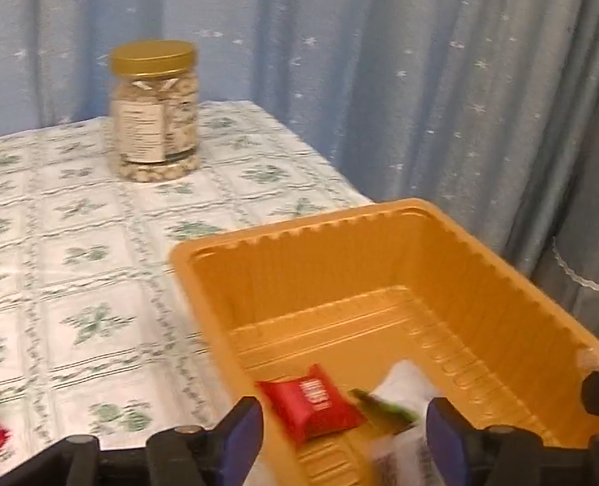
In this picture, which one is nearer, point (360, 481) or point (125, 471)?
point (125, 471)

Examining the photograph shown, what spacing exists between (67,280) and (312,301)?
0.199 metres

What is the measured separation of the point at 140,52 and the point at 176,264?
0.287 m

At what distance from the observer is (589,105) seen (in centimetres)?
105.2

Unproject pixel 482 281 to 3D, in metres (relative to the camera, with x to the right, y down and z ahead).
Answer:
(0.130, 0.026, 0.334)

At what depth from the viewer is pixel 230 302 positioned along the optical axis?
1.100ft

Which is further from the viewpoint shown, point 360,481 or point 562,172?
point 562,172

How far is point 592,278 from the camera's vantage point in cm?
111.6

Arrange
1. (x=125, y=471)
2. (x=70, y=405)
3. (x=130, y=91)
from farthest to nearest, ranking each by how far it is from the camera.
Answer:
(x=130, y=91) > (x=70, y=405) > (x=125, y=471)

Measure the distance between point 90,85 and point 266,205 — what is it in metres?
0.422

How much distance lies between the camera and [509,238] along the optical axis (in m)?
1.362

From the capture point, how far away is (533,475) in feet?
0.243

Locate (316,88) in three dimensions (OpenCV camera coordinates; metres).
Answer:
(0.028, -0.297, 0.918)

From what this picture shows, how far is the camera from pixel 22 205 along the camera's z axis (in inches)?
18.18

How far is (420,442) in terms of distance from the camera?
0.809ft

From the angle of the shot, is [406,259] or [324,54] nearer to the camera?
[406,259]

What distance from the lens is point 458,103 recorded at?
111.6 centimetres

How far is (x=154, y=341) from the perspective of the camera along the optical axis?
12.90 inches

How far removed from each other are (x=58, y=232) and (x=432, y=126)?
0.897 metres

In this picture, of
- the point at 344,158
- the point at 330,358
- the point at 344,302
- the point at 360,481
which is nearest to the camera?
the point at 360,481

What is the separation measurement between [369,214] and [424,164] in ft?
2.793

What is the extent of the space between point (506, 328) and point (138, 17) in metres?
0.695

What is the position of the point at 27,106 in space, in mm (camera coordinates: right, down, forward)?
(-399, -205, 625)
